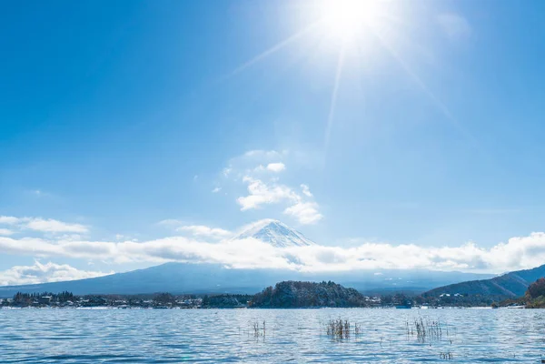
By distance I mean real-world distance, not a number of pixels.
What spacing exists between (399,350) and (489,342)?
672 inches

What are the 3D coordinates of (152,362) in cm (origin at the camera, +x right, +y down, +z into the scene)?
(-1222, 1830, 4534)

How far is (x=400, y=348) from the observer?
55.7m

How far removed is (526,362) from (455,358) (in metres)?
6.44

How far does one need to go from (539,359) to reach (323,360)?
68.9ft

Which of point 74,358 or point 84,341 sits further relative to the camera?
point 84,341

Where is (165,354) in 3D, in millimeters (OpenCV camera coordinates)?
(-12217, 19703, 51125)

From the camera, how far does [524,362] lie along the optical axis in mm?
42562

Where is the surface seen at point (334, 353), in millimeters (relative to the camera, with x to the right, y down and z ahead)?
(7196, 19802, 51656)

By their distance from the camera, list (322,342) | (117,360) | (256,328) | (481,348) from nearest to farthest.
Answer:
1. (117,360)
2. (481,348)
3. (322,342)
4. (256,328)

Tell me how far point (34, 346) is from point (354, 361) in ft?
139

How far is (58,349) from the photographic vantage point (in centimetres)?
5503

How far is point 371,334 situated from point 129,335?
1675 inches

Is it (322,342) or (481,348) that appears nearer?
(481,348)

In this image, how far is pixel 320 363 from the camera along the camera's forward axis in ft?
144

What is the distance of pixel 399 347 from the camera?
57.8m

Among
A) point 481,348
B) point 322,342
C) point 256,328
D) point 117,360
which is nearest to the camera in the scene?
point 117,360

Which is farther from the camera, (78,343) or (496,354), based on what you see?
(78,343)

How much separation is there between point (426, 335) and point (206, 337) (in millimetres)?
36551

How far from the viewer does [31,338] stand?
69500 millimetres

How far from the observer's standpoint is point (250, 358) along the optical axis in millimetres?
47750

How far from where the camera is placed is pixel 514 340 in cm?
6347

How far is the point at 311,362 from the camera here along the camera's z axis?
1751 inches
